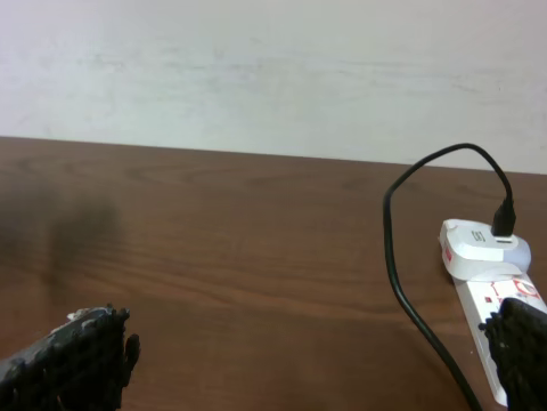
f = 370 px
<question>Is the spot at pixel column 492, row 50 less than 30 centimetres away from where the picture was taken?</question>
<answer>No</answer>
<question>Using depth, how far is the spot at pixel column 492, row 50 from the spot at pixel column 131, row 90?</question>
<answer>56.6 centimetres</answer>
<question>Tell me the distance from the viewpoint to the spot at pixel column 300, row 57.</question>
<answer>55.5 centimetres</answer>
